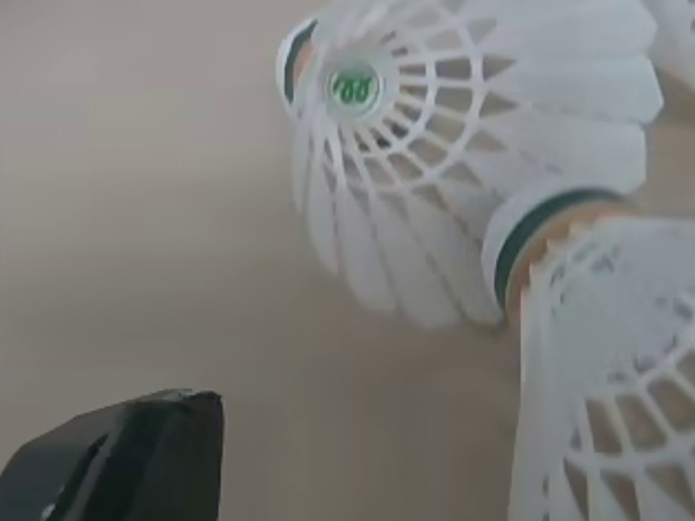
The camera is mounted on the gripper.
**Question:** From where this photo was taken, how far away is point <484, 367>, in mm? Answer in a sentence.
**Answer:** The camera sees point <484, 367> at a depth of 137mm.

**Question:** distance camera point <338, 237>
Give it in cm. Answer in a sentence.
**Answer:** In camera coordinates, point <338, 237> has a depth of 15cm.

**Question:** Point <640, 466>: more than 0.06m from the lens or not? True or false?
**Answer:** True.

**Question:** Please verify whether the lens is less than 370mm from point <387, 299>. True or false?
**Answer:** True.

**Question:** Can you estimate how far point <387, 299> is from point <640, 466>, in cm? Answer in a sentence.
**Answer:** The straight-line distance between point <640, 466> and point <387, 299> is 6cm.

